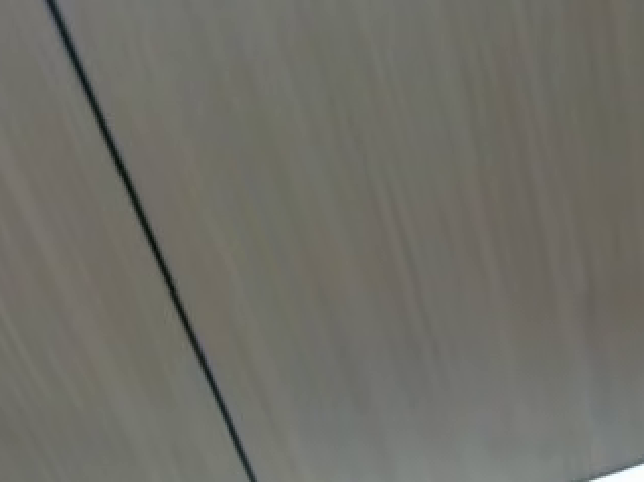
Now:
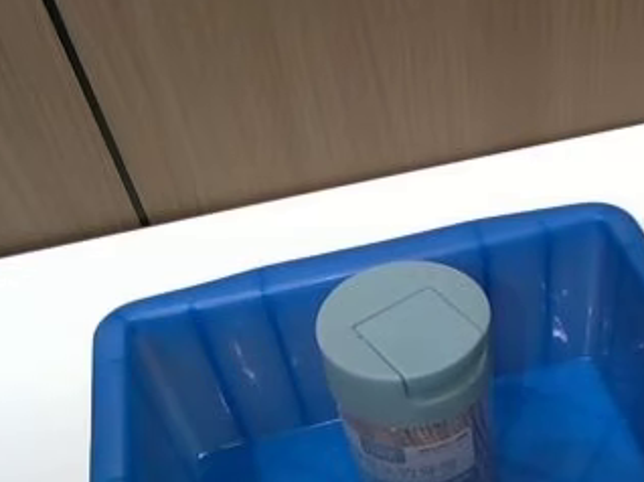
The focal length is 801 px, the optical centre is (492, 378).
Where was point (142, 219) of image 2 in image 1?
out of view
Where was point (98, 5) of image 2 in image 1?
[265, 435]
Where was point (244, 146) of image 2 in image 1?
out of view
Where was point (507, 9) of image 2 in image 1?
[545, 395]
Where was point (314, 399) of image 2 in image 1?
out of view
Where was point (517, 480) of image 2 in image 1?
out of view
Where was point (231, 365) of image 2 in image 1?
out of view
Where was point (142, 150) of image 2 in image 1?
out of view
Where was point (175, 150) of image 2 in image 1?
out of view
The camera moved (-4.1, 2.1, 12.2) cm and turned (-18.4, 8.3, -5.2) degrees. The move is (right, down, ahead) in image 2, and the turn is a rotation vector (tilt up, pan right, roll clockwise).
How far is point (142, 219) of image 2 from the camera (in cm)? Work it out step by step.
In image 1: out of view, so can't triangulate
Depth ≈ 39.9 cm
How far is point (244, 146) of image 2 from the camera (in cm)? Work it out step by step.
In image 1: out of view, so can't triangulate
Depth ≈ 38.8 cm
